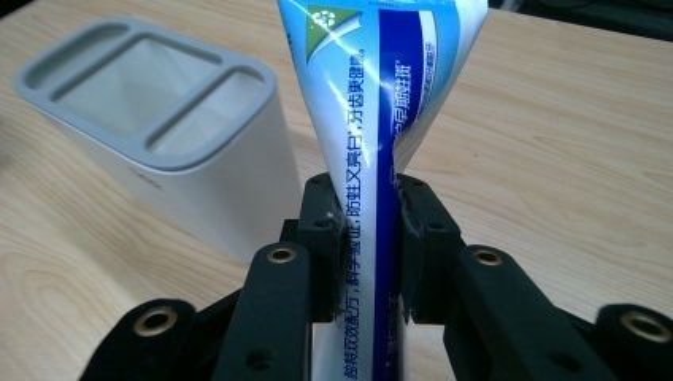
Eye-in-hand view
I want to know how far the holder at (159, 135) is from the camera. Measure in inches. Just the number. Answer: 6
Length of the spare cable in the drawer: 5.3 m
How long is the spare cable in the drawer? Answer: The spare cable is 5.3 m long.
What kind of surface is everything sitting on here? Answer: It's a light surface with a wood-grain look.
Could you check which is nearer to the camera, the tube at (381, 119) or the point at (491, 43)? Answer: tube at (381, 119)
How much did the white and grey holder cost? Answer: I can't tell its price from the photo.
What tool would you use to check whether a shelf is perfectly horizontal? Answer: A spirit level
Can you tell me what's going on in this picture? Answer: A black gripper is squeezing a blue-and-white tube with Chinese writing, with a white and grey divided holder standing nearby on a light wood-grain surface.
